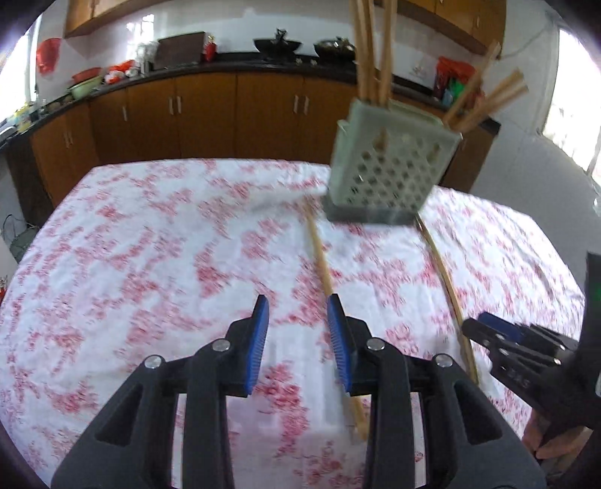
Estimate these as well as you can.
what is distance of the floral tablecloth seen at (150, 263) to the camera
(in centimetres) Round it. -> about 18cm
depth check: the pale perforated utensil holder seen at (390, 177) vs the dark counter seen at (211, 67), which is farther -> the dark counter
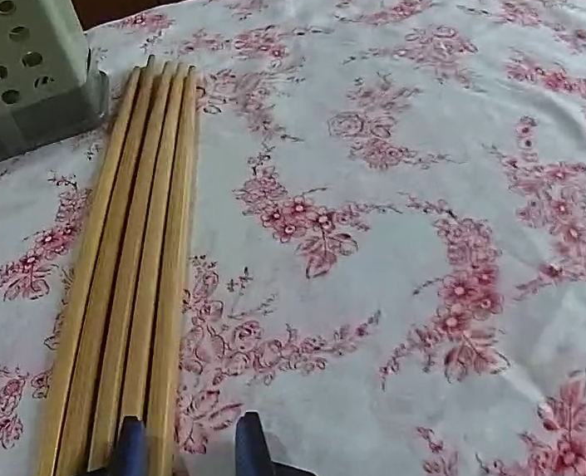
what is distance of the surface at (453, 26) to the camera
(in centimetres) Round it. -> about 26cm
depth check: the surface at (160, 423) vs the surface at (476, 265), which is farther -> the surface at (476, 265)
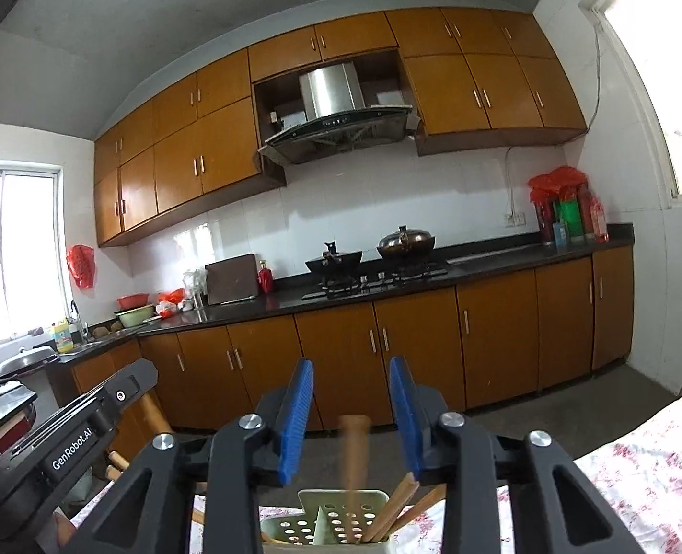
what is distance of the blurred wooden chopstick seen at (352, 457) to the camera
(in centimetres) Round it. -> about 116cm
depth check: the surface at (416, 317) vs the surface at (247, 257), which is farther -> the surface at (247, 257)
